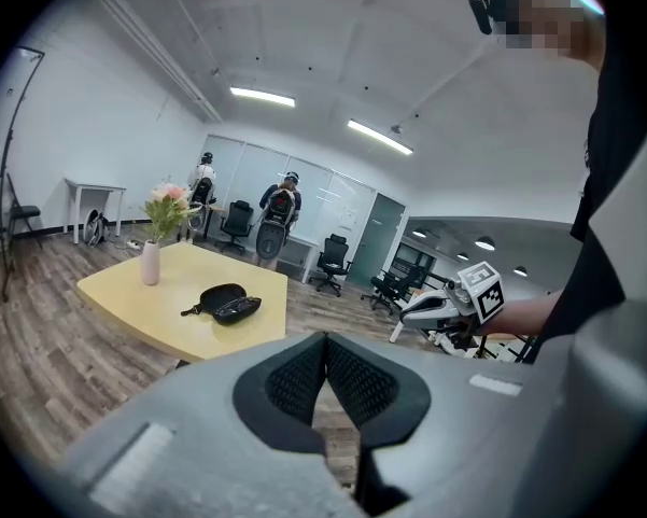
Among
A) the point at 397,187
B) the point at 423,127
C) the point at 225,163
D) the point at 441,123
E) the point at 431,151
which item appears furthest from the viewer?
the point at 397,187

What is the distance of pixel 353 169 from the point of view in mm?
3558

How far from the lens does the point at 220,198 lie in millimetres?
3304

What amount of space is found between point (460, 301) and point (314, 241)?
296.5 cm

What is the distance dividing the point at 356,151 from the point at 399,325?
3823 mm

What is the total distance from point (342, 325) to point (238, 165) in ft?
13.07

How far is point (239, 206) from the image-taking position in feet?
10.51

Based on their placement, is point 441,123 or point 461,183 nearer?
point 441,123

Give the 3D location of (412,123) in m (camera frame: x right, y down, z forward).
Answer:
(1.768, -2.674, 2.378)

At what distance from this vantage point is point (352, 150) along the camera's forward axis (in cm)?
344.5

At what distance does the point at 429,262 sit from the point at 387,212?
7.746 feet

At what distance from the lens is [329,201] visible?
364.2cm

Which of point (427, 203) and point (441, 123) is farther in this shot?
point (427, 203)

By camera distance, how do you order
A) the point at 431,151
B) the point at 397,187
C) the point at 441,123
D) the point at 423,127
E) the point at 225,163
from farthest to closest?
1. the point at 397,187
2. the point at 225,163
3. the point at 431,151
4. the point at 423,127
5. the point at 441,123

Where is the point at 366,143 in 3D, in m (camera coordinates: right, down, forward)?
(1.064, -2.844, 3.418)

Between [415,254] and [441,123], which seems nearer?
[441,123]

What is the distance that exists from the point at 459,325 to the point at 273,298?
58.6 centimetres

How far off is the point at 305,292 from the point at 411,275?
2057mm

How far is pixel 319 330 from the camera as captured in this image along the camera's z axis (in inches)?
69.89

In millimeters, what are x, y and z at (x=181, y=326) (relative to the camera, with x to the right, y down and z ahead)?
(-340, 165, 300)

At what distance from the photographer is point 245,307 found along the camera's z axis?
0.43m

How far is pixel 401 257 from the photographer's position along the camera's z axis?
4556 millimetres

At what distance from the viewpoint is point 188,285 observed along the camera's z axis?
17.70 inches
